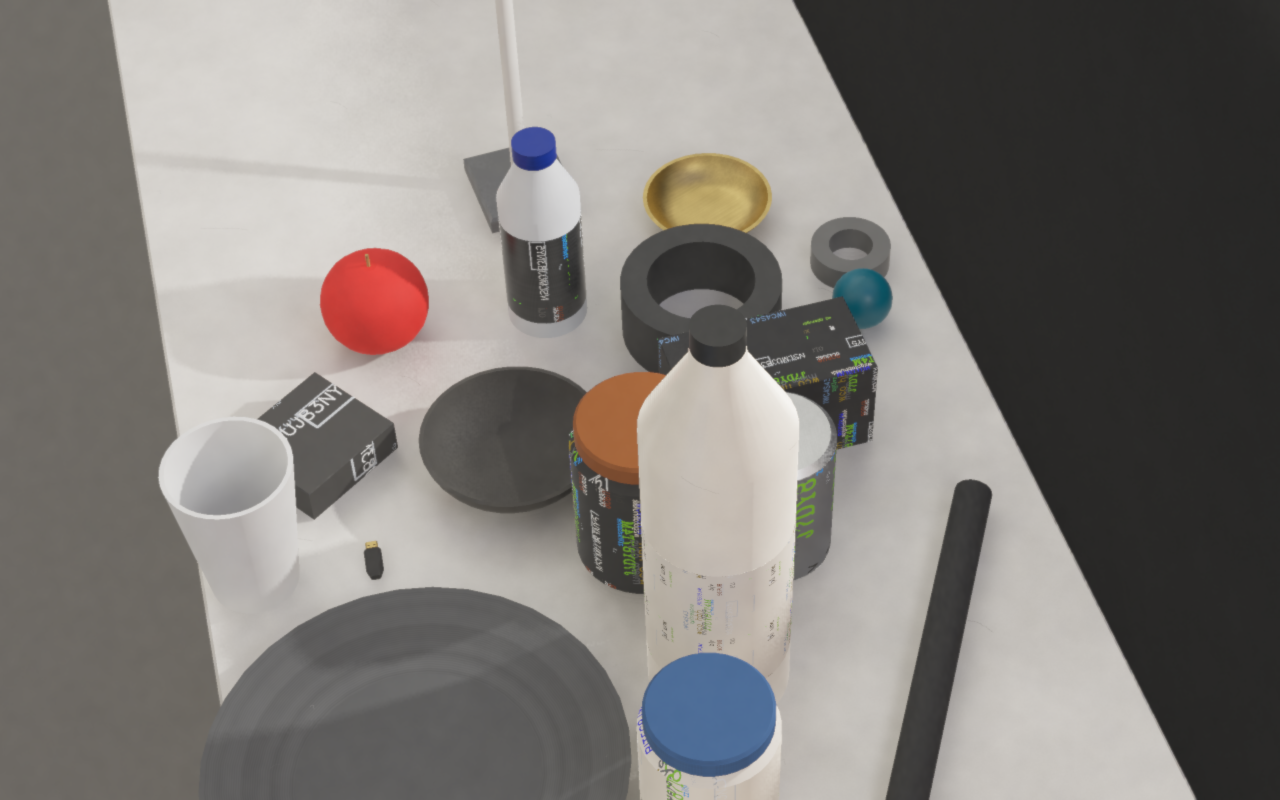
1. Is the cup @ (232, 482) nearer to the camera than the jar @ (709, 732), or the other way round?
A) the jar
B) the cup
A
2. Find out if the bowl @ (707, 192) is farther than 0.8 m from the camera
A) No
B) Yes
B
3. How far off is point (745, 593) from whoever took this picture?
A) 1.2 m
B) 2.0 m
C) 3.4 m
A
